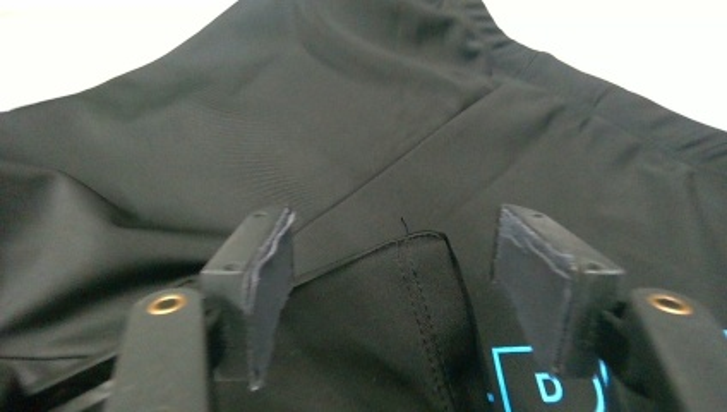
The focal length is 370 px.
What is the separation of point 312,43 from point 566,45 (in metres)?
0.159

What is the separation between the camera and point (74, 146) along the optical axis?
0.200 m

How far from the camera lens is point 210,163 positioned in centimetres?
19.4

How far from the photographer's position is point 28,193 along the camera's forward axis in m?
0.181

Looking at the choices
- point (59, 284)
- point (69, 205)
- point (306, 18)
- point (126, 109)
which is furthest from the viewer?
point (306, 18)

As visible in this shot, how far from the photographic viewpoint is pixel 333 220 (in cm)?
17.7

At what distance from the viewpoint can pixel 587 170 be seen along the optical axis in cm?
17.6

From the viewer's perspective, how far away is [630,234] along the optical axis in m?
0.157

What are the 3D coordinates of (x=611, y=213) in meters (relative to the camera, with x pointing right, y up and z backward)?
(0.109, -0.004, -0.163)

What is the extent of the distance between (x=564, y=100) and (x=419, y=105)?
0.259ft

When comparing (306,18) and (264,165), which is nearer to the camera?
(264,165)

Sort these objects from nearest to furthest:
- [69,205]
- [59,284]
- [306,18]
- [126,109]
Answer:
[59,284] < [69,205] < [126,109] < [306,18]

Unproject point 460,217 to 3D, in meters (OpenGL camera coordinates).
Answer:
(0.045, -0.005, -0.173)

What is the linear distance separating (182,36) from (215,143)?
0.114 meters

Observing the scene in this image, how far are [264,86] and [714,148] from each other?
0.237 m

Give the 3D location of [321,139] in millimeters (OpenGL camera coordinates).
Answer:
(-22, 35, -199)

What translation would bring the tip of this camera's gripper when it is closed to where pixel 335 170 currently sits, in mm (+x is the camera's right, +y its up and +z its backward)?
(-23, 24, -75)

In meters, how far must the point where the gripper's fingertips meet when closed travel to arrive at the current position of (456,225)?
0.069

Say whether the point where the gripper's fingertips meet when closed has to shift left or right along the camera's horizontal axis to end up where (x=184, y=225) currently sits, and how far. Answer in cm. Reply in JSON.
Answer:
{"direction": "left", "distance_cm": 9.3}

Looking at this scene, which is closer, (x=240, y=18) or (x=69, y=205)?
(x=69, y=205)

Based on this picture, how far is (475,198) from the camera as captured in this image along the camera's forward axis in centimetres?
17.5

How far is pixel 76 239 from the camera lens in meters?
0.164

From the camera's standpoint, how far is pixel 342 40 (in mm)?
244

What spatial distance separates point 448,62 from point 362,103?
0.061 meters

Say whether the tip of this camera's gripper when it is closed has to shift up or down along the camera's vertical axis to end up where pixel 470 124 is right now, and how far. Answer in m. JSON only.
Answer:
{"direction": "up", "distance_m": 0.049}

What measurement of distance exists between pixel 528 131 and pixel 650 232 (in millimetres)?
71

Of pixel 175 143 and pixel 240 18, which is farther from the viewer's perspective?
pixel 240 18
